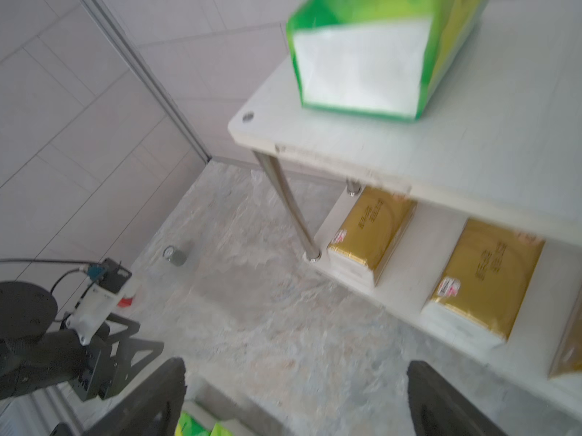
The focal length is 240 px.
Input: How far is the point at (57, 150) from me, looking through this camera?
Output: 617 mm
Input: How far does the point at (369, 124) lie from the point of view of this shot?
Output: 186 mm
Input: Less than 100 mm between the lens and the point at (451, 135)? True or false?
Output: false
Input: nearer the camera? the point at (163, 297) or the point at (300, 396)
Output: the point at (300, 396)
Input: Give the 3D distance separating the point at (300, 396) and the point at (199, 263).
Output: 399 mm
